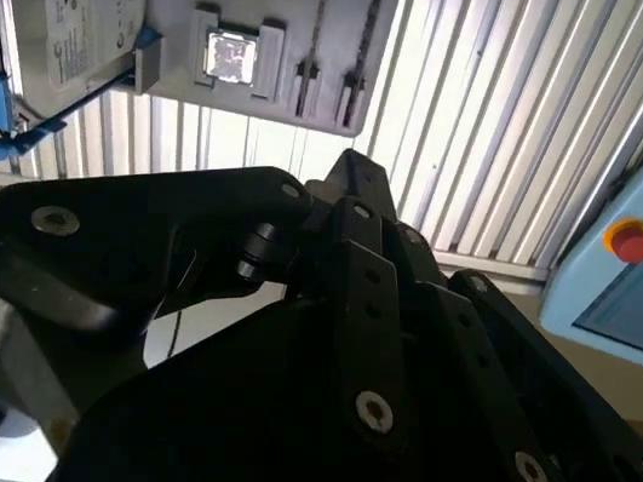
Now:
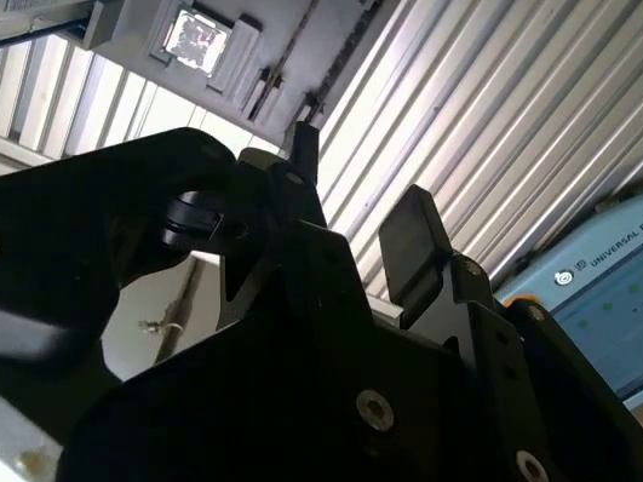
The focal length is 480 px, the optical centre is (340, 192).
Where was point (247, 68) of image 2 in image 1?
[283, 68]
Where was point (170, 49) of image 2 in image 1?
[210, 71]
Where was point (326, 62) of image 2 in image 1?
[354, 39]
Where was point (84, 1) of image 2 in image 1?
[126, 53]
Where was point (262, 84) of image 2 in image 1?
[299, 79]
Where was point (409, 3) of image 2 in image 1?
out of view
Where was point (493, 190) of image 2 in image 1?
[563, 118]
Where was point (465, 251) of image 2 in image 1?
[550, 187]
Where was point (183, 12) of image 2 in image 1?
[212, 35]
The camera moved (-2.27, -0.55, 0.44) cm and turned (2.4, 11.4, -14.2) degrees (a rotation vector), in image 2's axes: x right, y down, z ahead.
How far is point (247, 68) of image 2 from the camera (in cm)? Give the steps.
In image 1: (283, 68)
Lens distortion: small
Without the rotation = (283, 68) rotated by (-2.4, -11.4, 14.2) degrees = (216, 62)
Parallax in x = 216 - 247 = -31 px
Pixels from centre = 216 - 340 = -124 px
Depth = (focal length × move right - pixels from centre × move ahead) / parallax = (480 × (-2.27) - (-124) × 0.44) / (-31) = (-1089.6 - (-54.56)) / (-31) = -1035.04 / (-31) = 33.4 cm
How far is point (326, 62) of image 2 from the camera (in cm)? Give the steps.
In image 1: (354, 39)
Lens distortion: small
Without the rotation = (354, 39) rotated by (-2.4, -11.4, 14.2) degrees = (294, 56)
Parallax in x = 294 - 326 = -32 px
Pixels from centre = 294 - 340 = -46 px
Depth = (focal length × move right - pixels from centre × move ahead) / parallax = (480 × (-2.27) - (-46) × 0.44) / (-32) = (-1089.6 - (-20.24)) / (-32) = -1069.36 / (-32) = 33.4 cm
